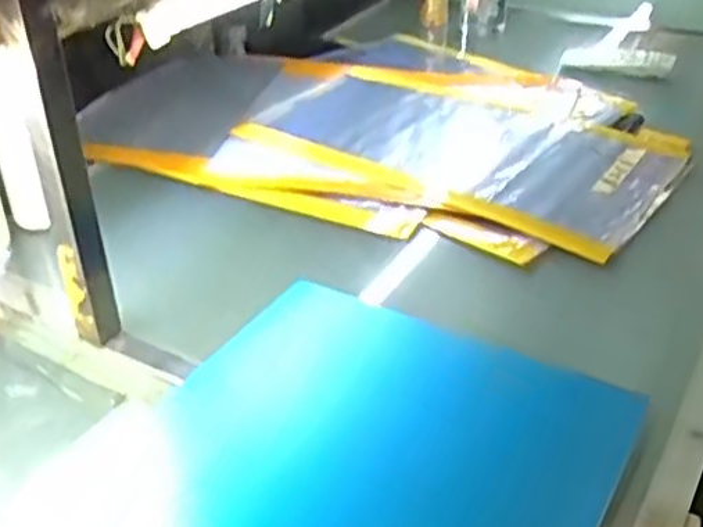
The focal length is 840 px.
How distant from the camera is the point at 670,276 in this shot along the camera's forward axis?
111.1cm

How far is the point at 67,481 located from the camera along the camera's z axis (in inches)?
27.37

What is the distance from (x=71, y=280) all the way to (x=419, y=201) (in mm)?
433

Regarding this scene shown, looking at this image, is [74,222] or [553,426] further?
[553,426]

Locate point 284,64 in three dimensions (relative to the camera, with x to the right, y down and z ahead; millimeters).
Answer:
(-109, -325, 1368)

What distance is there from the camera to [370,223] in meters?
0.980

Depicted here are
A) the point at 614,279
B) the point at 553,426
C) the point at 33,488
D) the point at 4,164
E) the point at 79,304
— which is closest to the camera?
the point at 33,488

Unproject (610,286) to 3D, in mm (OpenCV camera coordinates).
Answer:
(332, 29, 1094)

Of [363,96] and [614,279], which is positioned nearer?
[614,279]

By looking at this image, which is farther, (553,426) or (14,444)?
(553,426)

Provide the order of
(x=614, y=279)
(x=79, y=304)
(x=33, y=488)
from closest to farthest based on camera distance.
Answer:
(x=33, y=488) → (x=79, y=304) → (x=614, y=279)

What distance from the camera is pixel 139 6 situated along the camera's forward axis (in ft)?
2.362

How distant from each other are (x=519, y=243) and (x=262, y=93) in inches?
21.65

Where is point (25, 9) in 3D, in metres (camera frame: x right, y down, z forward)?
(-0.241, -0.188, 0.610)

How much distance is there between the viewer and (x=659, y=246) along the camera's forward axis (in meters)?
1.070

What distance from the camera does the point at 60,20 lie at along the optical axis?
2.116ft

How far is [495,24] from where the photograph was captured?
5.388ft

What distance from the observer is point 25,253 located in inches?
38.22

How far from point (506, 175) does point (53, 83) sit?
57.7 centimetres

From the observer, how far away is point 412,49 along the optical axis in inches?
59.27

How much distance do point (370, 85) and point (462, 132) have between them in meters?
0.184

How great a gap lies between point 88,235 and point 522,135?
0.678 meters

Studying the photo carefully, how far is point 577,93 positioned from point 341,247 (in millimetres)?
472
